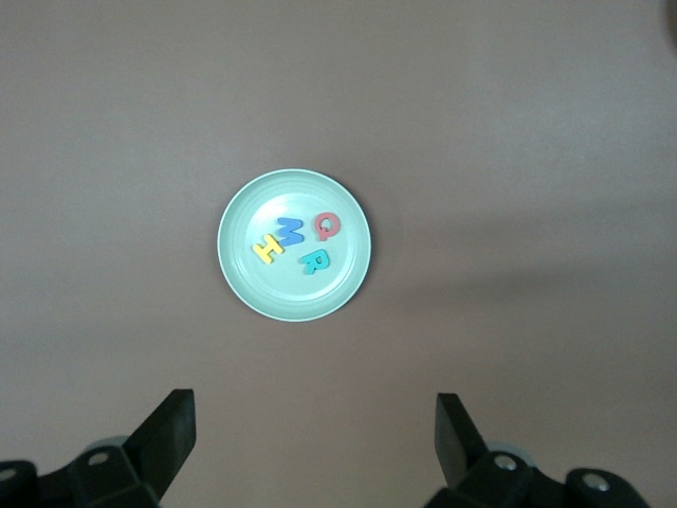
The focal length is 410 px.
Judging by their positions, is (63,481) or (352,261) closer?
(63,481)

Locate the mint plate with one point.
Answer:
(302,298)

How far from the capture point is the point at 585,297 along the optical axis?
568mm

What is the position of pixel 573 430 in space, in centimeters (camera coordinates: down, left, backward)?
(25.2, -34.1, -59.7)

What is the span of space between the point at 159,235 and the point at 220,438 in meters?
0.308

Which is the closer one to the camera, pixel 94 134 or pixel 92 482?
pixel 92 482

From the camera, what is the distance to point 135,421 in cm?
59.6

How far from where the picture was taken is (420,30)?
0.518m

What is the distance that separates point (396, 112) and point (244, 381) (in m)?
0.425

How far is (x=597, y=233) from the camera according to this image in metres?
0.555

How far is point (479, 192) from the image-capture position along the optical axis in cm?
54.7

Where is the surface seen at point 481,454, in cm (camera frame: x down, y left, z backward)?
(5.4, -3.9, -11.3)

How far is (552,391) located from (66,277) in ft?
2.321

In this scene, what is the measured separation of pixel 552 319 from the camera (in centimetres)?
57.3

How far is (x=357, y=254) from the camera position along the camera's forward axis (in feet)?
1.789

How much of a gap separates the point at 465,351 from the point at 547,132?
0.315m

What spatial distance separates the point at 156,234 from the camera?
55.6 cm
